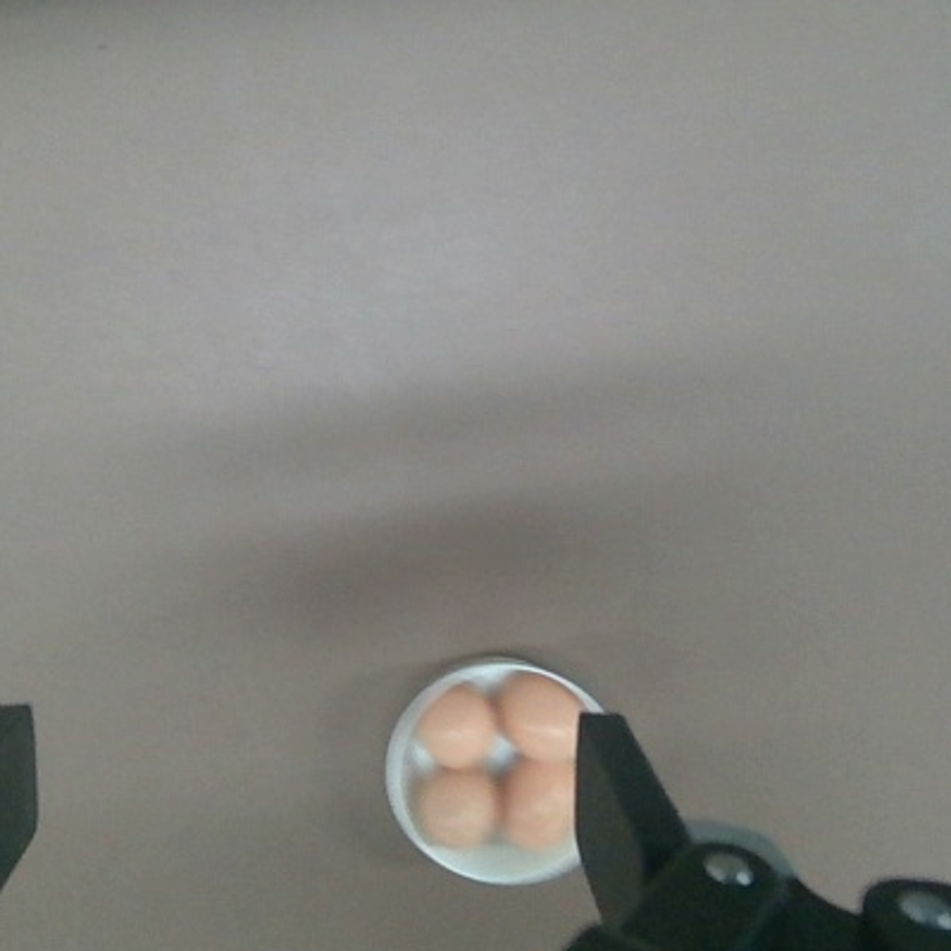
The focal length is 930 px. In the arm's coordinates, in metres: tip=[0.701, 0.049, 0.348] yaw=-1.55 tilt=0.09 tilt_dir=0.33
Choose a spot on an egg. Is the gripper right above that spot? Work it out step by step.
Egg: pixel (456, 730)
Going straight down, the gripper lands at: (367, 484)
Gap right in the image: about 0.045 m
Gap up in the image: about -0.122 m
Image right, in the arm's axes = (cos(yaw), sin(yaw)) = (cos(-1.55), sin(-1.55)) = (0.021, -1.000)
Image up, in the arm's axes = (-sin(yaw), cos(yaw)) = (1.000, 0.021)
Move = gap right * image right + gap up * image up = 0.045 * (0.021, -1.000) + (-0.122) * (1.000, 0.021) = (-0.121, -0.048) m
Target = tip + move = (0.701, 0.049) + (-0.121, -0.048) = (0.580, 0.001) m
Distance to move = sqrt((-0.121)^2 + (-0.048)^2) = 0.130 m
Lined up (within 0.02 m)? 0.130 >= 0.02, so no
